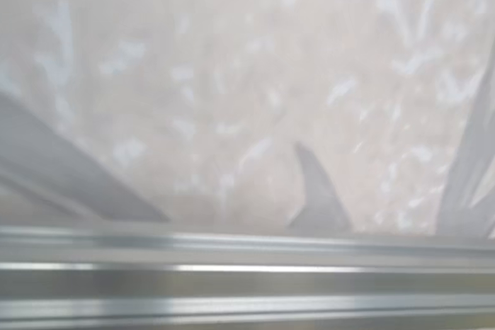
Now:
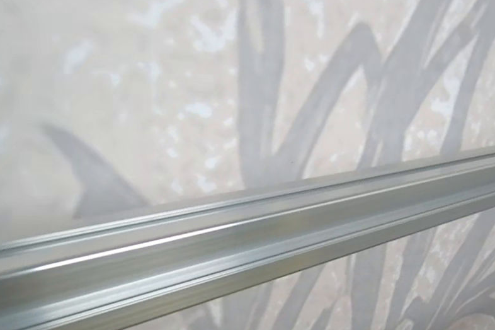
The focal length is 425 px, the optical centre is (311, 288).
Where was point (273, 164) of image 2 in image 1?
[468, 216]
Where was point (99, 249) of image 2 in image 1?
[314, 261]
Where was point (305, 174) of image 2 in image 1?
[494, 232]
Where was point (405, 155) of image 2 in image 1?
out of view
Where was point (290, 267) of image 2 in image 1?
[466, 322]
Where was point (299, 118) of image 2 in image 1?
out of view
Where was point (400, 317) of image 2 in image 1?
out of view
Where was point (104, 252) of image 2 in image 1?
[318, 265]
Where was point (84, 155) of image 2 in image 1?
[316, 174]
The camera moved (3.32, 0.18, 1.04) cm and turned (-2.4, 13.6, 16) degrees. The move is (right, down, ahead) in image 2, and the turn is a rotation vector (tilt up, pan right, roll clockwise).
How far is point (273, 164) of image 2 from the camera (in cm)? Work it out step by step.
In image 1: (468, 216)
Lens distortion: small, but non-square pixels can throw off triangulation
Depth by eye: about 21.4 cm
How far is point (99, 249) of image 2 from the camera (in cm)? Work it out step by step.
In image 1: (314, 261)
Lens distortion: small
Corrected for the turn = (314, 261) rotated by (2.4, -13.6, -16) degrees = (202, 257)
Disparity in x = 202 - 99 = 103 px
Pixels from centre = 202 - 311 = -109 px
Depth = (focal length * move right - pixels from centre * move ahead) / disparity = (425 * 3.32 - (-109) * 1.04) / 103 = (1411 - (-113.36)) / 103 = 1524.36 / 103 = 14.8 cm
